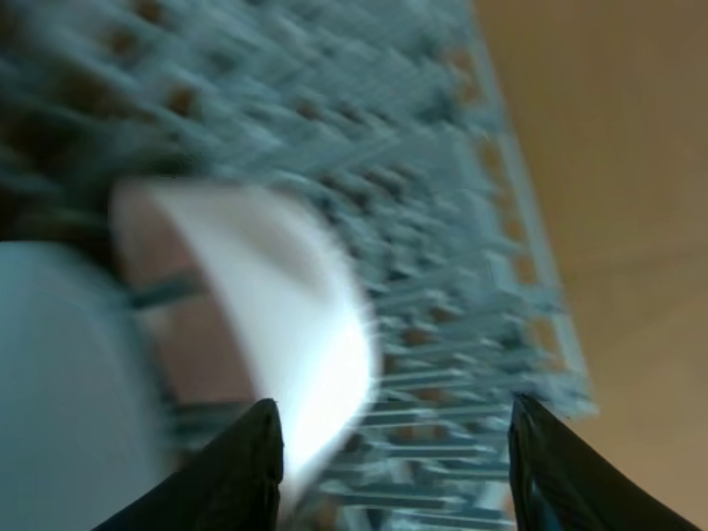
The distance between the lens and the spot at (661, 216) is 470 mm.
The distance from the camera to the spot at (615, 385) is 526 mm.
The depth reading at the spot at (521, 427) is 81 mm.
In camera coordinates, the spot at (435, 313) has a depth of 444 mm.
